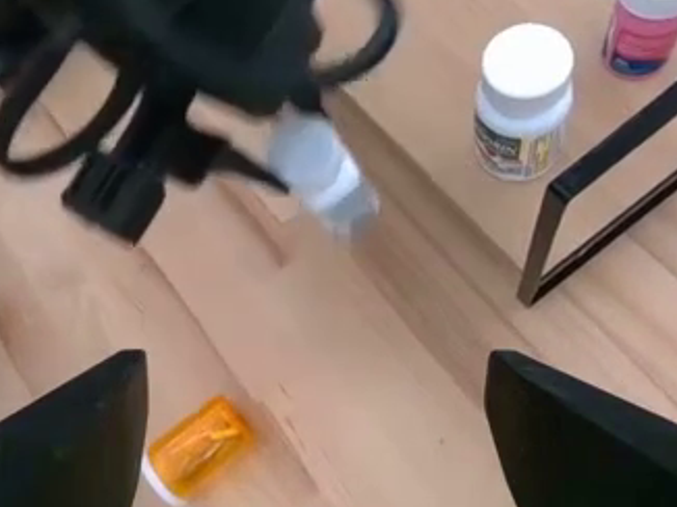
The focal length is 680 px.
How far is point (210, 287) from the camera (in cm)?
50.3
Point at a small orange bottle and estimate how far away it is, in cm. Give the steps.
Location: (208, 441)
Edge pixels: (151, 487), (238, 413)
Apparent size = sqrt((238 - 151)^2 + (487 - 413)^2) = 114 px
Real size ≈ 7.1 cm
Distance from the camera = focal length * real size / apparent size = 680 * 7.1 / 114 = 42.4 cm
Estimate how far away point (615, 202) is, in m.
0.394
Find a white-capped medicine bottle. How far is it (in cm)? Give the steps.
Location: (526, 88)
Edge pixels: (476, 99), (571, 104)
Apparent size = sqrt((571 - 476)^2 + (104 - 99)^2) = 95 px
Real size ≈ 4.8 cm
Distance from the camera = focal length * real size / apparent size = 680 * 4.8 / 95 = 34.4 cm
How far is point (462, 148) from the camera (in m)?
0.433
